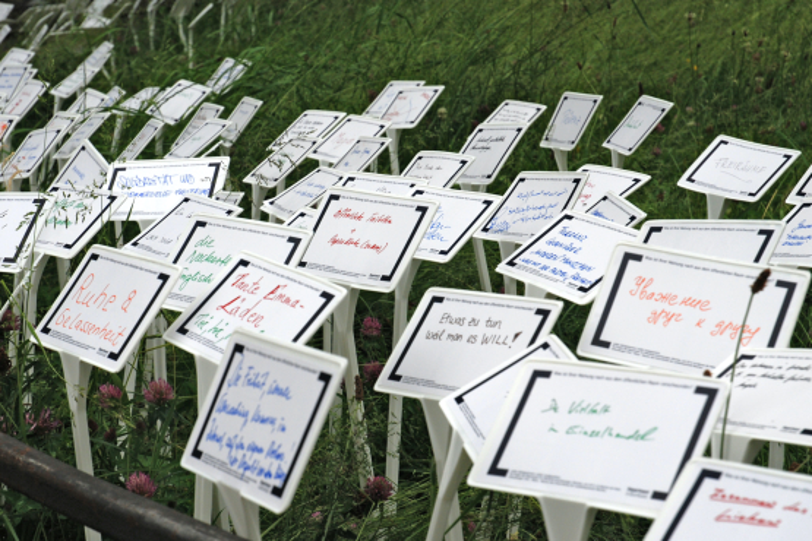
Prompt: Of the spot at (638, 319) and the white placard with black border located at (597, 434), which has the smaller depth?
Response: white placard with black border located at (597, 434)

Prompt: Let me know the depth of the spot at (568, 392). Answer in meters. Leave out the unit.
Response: 1.126

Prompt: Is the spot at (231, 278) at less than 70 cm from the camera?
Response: No

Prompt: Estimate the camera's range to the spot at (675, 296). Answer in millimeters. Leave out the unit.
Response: 1325

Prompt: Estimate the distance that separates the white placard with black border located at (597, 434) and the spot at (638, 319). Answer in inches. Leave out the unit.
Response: 10.1

